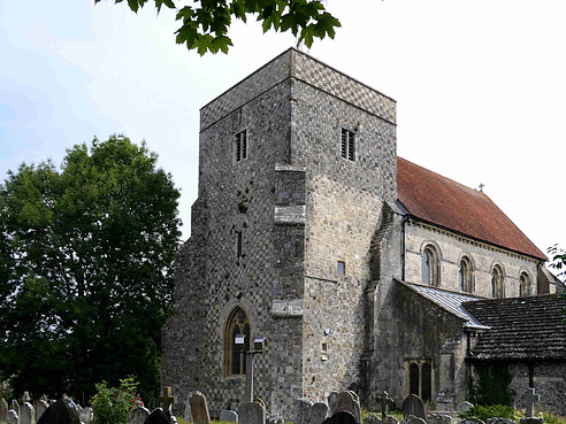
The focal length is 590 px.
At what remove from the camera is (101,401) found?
1407 centimetres

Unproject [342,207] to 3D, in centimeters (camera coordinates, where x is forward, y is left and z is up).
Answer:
(2228, -224, 17)

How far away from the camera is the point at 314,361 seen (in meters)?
20.0

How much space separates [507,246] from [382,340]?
11.1 m

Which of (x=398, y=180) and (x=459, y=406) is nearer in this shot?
(x=459, y=406)

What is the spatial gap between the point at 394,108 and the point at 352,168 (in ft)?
13.5

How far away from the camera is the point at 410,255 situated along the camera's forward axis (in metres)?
23.9

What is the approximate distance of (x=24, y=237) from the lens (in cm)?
2519

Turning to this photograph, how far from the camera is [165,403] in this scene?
1743 cm

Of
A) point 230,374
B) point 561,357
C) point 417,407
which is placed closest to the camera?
point 417,407

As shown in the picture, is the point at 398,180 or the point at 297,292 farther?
the point at 398,180

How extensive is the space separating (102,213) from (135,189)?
8.02ft

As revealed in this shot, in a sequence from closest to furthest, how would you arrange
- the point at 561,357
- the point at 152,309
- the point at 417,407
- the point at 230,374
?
the point at 417,407 < the point at 561,357 < the point at 230,374 < the point at 152,309

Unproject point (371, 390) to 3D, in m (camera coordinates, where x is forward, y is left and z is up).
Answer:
(21.25, -3.17, -6.43)

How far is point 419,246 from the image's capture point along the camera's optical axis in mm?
24442

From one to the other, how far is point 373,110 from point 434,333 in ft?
30.3

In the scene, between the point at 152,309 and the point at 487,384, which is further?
the point at 152,309

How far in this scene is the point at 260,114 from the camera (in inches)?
892

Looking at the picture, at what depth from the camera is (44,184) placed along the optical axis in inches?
1039

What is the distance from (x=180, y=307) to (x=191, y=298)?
0.67 meters

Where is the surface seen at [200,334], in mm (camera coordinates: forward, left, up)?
(23523, 3286, -4918)

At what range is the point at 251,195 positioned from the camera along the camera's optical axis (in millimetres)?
22463

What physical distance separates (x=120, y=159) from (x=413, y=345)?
16.1m
